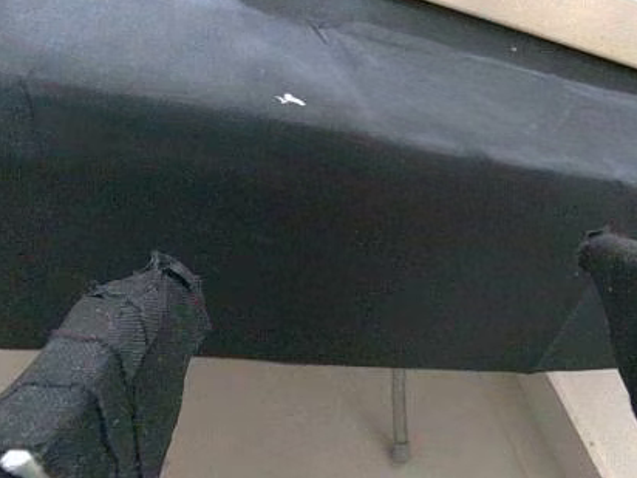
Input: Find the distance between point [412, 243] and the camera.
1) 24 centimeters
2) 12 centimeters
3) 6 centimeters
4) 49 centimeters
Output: 1)
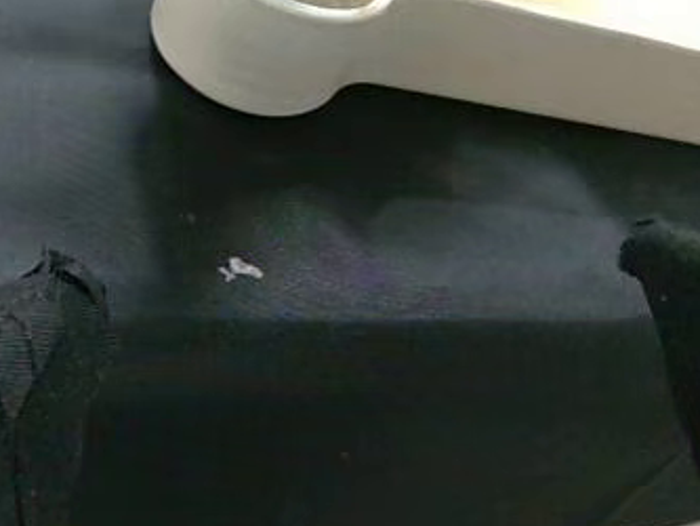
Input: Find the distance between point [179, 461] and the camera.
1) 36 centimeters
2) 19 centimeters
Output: 2)
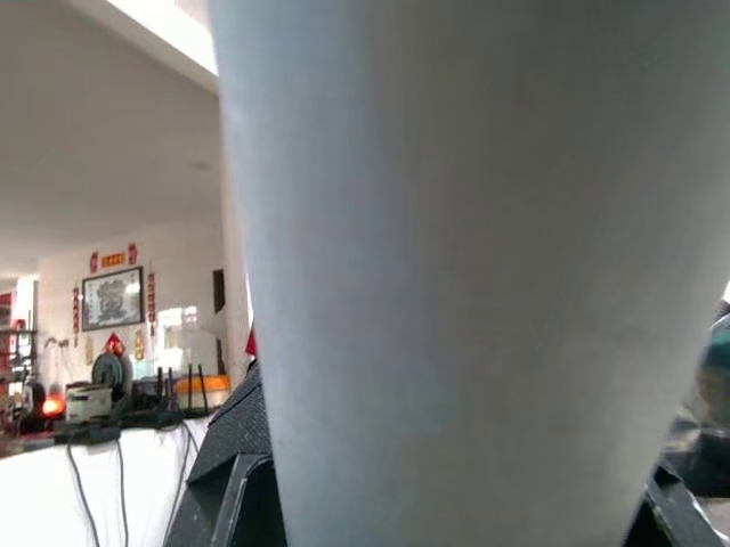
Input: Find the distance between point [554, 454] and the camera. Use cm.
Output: 5 centimeters
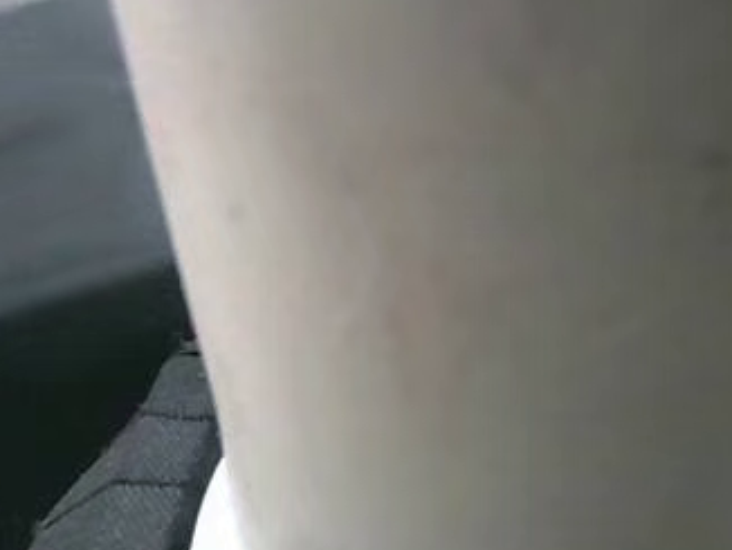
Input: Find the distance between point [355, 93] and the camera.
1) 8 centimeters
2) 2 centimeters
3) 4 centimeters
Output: 3)
